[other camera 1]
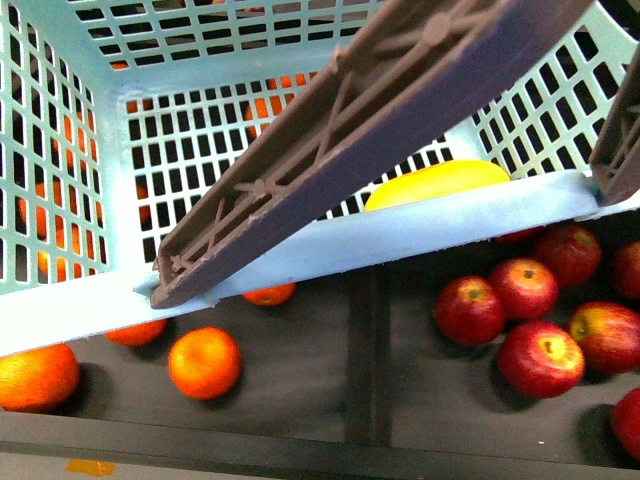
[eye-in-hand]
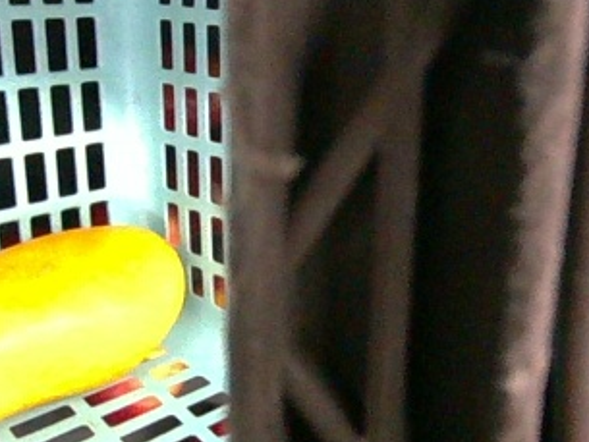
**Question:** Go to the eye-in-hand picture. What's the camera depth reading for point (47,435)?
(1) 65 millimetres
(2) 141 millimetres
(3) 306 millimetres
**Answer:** (3)

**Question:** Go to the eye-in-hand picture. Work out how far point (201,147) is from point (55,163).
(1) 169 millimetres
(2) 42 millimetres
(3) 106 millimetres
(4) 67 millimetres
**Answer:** (4)

